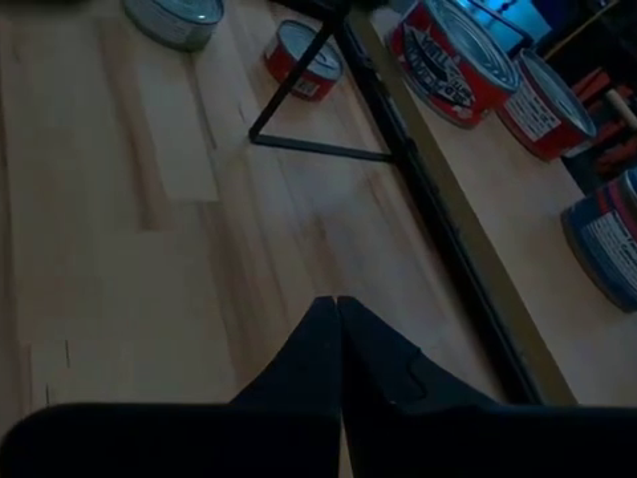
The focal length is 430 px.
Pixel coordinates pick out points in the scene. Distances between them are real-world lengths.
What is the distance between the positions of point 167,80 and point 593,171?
2678 millimetres

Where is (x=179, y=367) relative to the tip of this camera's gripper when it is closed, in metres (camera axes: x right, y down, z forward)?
(-0.082, 0.054, 0.130)

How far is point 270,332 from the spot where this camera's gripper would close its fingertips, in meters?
0.188

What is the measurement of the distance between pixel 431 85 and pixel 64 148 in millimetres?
229

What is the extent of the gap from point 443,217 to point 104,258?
0.354m

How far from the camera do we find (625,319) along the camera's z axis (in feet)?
0.906

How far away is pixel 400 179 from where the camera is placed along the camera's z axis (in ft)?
1.635

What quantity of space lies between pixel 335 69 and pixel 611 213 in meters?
0.306

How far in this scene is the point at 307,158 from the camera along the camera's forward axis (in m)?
0.414

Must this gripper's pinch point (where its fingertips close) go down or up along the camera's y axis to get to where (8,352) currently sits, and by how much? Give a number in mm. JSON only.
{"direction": "down", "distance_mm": 35}

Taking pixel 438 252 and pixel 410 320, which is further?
pixel 438 252

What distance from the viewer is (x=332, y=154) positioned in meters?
0.441

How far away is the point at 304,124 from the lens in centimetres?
44.1

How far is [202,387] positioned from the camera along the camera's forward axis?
242mm

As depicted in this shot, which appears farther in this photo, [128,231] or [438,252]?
[438,252]

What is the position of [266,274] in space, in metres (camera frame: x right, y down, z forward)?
(-0.038, 0.025, 0.312)

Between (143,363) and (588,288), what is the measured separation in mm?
261

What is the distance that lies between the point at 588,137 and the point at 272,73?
291 mm

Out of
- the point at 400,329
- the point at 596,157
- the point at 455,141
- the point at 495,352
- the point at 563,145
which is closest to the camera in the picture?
the point at 455,141

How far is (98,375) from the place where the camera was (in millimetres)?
212

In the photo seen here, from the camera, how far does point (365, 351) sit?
0.248 feet

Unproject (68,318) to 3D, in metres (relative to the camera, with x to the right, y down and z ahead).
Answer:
(-0.131, 0.041, 0.216)

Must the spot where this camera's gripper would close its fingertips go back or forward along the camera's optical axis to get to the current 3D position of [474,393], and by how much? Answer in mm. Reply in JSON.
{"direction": "back", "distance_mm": 46}

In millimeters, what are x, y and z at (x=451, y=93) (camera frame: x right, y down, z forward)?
(77, -84, 255)

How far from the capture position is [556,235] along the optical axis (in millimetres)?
280

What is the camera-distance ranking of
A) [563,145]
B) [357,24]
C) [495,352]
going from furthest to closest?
[495,352] → [563,145] → [357,24]

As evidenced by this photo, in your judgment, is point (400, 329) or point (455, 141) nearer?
point (455, 141)
